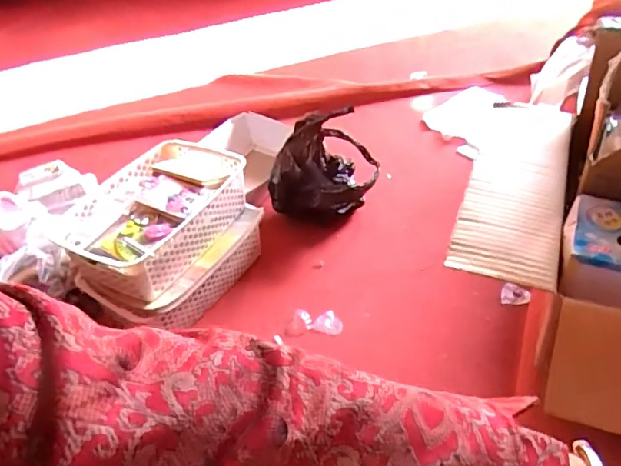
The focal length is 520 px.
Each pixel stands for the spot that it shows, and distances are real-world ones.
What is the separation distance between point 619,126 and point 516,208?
0.18 metres

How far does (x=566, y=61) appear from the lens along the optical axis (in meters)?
1.11

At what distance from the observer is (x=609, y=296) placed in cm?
49.3

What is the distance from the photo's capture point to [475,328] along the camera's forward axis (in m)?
0.88

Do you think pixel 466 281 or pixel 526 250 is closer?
pixel 526 250

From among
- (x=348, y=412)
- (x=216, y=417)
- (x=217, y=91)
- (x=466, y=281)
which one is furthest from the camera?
(x=217, y=91)

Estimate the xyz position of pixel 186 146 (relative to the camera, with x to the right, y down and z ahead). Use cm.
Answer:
(-22.8, -15.9, 95.7)

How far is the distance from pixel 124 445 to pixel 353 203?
836mm

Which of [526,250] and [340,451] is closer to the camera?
[340,451]

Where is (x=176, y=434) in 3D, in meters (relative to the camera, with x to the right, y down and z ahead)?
(-0.047, 0.070, 0.181)

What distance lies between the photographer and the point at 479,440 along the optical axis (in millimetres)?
227

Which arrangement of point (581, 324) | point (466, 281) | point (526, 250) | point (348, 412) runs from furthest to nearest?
point (466, 281) > point (526, 250) > point (581, 324) > point (348, 412)

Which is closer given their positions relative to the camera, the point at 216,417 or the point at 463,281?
the point at 216,417

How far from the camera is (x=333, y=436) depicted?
0.678ft

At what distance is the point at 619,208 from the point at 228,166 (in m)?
0.61

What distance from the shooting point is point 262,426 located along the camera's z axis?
19.7cm

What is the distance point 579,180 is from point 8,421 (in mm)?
584

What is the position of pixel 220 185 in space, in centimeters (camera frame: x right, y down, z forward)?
(-15.1, -7.9, 87.1)

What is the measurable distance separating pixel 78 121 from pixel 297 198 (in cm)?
81.0

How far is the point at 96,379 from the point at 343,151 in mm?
902

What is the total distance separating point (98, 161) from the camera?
1.46 m

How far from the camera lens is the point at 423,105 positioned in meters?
1.41

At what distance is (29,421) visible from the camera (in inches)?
6.42
